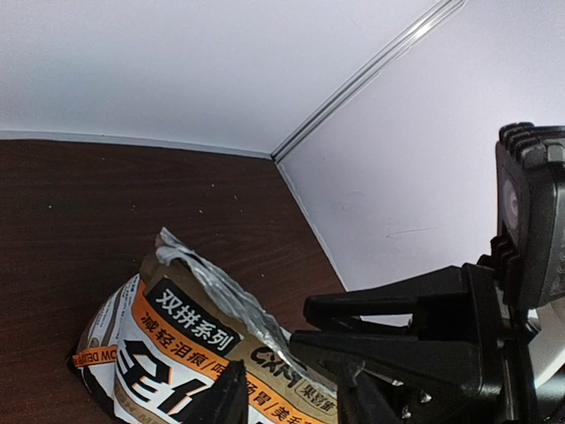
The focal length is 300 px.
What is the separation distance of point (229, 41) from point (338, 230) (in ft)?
1.823

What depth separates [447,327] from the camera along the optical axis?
0.129 meters

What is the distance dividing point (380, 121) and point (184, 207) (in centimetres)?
52.9

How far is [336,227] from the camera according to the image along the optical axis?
0.823 meters

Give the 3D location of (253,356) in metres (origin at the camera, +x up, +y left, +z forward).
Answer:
(-0.082, 0.022, 0.167)

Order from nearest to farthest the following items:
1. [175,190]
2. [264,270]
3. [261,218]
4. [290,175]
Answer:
[175,190] → [264,270] → [261,218] → [290,175]

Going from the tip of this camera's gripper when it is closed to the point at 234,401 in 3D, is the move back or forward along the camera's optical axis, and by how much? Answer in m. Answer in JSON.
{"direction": "back", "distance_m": 0.019}

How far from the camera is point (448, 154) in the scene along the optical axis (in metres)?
0.633

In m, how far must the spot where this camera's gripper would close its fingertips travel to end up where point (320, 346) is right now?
0.028

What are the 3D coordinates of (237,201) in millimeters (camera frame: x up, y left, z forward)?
(43, 116, 656)

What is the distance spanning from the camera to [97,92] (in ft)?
1.322

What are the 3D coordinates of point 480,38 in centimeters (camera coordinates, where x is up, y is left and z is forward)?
(45.5, -47.6, 54.2)

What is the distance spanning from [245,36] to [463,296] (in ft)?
1.773

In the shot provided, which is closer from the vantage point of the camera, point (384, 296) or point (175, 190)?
point (384, 296)

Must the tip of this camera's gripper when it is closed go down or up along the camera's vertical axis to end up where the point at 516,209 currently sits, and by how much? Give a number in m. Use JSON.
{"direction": "up", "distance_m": 0.056}

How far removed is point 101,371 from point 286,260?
0.501m

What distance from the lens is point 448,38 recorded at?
592mm

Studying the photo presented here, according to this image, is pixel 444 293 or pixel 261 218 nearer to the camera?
pixel 444 293

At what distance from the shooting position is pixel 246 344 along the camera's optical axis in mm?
164

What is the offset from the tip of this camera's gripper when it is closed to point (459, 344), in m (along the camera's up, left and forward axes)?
(0.004, -0.066, 0.004)

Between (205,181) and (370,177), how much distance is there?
16.43 inches

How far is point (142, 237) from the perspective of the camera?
0.440 meters

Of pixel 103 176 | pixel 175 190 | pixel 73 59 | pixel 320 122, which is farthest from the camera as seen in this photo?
pixel 320 122

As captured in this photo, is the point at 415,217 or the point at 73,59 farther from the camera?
the point at 415,217

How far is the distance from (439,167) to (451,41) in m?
0.339

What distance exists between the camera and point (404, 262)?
0.717 m

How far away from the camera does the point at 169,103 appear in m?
0.523
